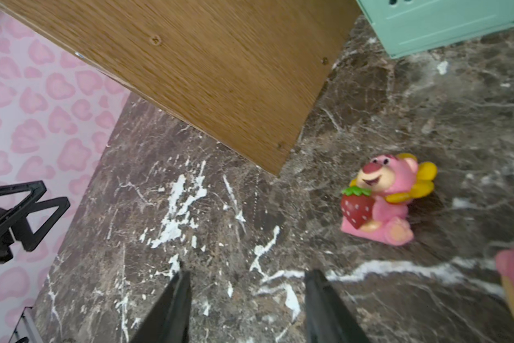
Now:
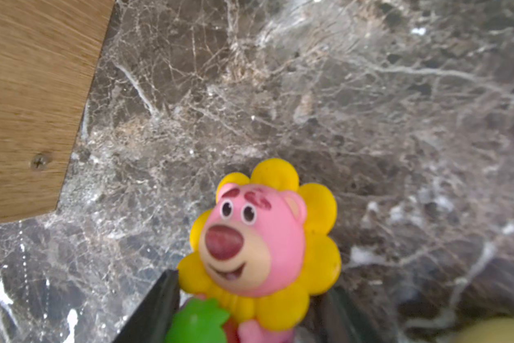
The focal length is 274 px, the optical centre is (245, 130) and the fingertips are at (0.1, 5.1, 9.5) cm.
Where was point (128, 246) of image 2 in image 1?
[314, 194]
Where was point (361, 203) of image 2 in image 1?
[461, 174]
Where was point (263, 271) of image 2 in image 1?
[389, 182]
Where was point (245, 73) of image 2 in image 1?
[394, 109]
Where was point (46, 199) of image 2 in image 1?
[275, 166]
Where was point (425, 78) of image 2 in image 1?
[508, 108]
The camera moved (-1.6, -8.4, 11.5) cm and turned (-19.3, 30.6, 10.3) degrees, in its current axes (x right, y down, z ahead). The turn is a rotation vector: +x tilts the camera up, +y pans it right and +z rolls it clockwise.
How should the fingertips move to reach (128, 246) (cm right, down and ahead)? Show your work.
In image 1: (314, 194)
Lens distortion: small
Corrected for the turn = (314, 194) rotated by (19.3, -30.6, -10.3) degrees = (165, 99)
Shift in y = 99 - 246 = -147 px
Pixels from centre = 99 - 130 = -31 px
Depth = (focal length · move down - pixels from centre · move ahead) / shift = (274 · (-8.4) - (-31) · 11.5) / (-147) = (-2301.6 - (-356.5)) / (-147) = -1945.1 / (-147) = 13.2 cm
Right of the camera ≈ -5.6 cm
Down from the camera ≈ 5.2 cm
From the fingertips = (right, down, depth) - fingertips = (-5.6, 5.2, 13.2) - (0.1, 5.1, 9.5) = (-5.7, 0.1, 3.7) cm
Between the fingers? no
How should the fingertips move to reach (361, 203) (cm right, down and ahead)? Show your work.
In image 1: (461, 174)
Lens distortion: small
Corrected for the turn = (461, 174) rotated by (19.3, -30.6, -10.3) degrees = (279, 59)
Shift in y = 59 - 203 = -144 px
Pixels from centre = 59 - 130 = -71 px
Depth = (focal length · move down - pixels from centre · move ahead) / shift = (274 · (-8.4) - (-71) · 11.5) / (-144) = (-2301.6 - (-816.5)) / (-144) = -1485.1 / (-144) = 10.3 cm
Right of the camera = (x - centre x) · depth / focal length = (361 - 245) · 10.3 / 274 = 4.4 cm
Down from the camera = (y - centre y) · depth / focal length = (203 - 130) · 10.3 / 274 = 2.7 cm
From the fingertips = (right, down, depth) - fingertips = (4.4, 2.7, 10.3) - (0.1, 5.1, 9.5) = (4.3, -2.4, 0.8) cm
Between the fingers? no
